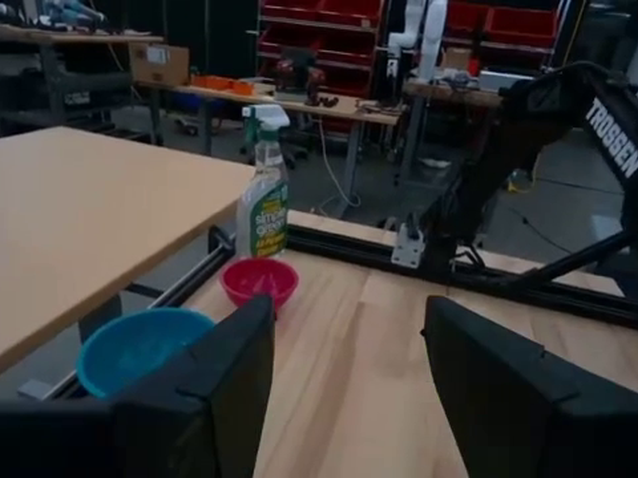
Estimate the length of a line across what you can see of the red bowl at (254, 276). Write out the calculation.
True size ~ 11.5 cm
Edge pixels: (221, 278), (295, 286)
Size in the image = sqrt((295 - 221)**2 + (286 - 278)**2) = 74 px
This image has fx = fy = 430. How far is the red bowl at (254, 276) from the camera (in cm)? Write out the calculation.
Depth = focal length * true size / size in the image = 430 * 11.5 / 74 = 66.8 cm
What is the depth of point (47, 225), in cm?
75.9
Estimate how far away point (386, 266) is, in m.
0.824
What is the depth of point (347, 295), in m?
0.737
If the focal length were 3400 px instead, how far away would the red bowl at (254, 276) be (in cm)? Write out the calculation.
Depth = focal length * true size / size in the image = 3400 * 11.5 / 74 = 528.4 cm
